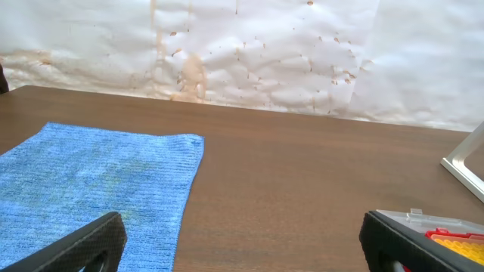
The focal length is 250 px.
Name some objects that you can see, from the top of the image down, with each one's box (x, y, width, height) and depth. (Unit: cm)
- white metal stand: [441, 122, 43, 80], 44.8 cm
- blue towel: [0, 123, 204, 148], 33.4 cm

